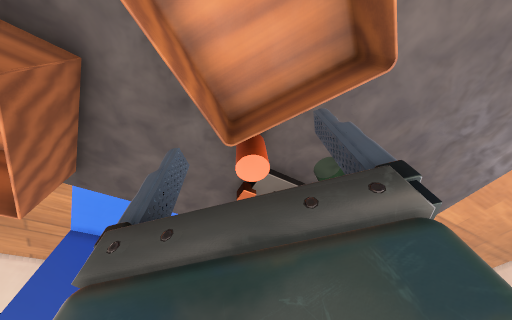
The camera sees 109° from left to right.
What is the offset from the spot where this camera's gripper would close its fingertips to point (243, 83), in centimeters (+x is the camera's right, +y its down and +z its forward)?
(-0.8, -7.8, 7.5)

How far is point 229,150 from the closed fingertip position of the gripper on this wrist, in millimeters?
139

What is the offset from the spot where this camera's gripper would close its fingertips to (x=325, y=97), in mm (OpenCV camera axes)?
(76, -45, 29)

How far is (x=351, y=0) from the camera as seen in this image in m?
0.183

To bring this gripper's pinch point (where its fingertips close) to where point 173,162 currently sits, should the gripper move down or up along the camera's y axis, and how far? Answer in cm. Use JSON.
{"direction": "down", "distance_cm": 1.9}

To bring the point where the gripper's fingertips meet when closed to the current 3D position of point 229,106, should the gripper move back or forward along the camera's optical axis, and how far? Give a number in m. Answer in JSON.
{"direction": "forward", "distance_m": 0.090}

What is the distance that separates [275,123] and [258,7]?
0.118 m

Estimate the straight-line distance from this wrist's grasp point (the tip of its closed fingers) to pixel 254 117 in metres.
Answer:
0.083

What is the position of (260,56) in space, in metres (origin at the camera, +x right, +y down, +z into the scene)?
(0.005, -0.119, 0.211)

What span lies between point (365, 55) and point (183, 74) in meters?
0.192

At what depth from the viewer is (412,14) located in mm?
201

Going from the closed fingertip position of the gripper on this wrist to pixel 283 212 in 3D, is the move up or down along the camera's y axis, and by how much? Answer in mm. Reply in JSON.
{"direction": "down", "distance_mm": 34}

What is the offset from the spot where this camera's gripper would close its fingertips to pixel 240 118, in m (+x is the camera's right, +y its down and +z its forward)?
(-0.013, -0.039, 0.094)

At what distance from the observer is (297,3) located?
0.609 feet

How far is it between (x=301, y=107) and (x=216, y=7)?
0.429 ft

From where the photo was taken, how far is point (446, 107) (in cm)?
27.0

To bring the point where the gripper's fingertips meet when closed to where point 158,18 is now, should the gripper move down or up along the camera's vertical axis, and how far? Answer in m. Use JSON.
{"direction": "up", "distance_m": 0.114}

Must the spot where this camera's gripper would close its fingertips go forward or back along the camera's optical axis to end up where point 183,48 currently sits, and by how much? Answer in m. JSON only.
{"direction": "forward", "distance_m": 0.046}

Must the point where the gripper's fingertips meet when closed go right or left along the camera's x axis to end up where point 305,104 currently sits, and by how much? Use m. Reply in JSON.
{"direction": "right", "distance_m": 0.058}

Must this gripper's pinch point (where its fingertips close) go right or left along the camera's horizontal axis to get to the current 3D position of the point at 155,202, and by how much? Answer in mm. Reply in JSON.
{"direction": "left", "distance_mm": 51}
